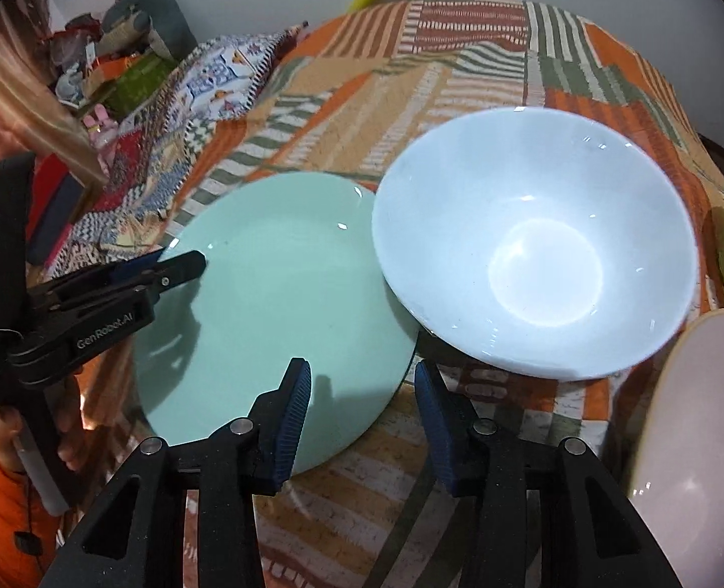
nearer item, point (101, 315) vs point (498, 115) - Point (101, 315)
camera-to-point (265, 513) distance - 11.2 cm
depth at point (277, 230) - 19.0 cm
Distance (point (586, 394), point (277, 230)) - 18.9 cm
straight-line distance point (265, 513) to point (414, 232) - 14.5 cm
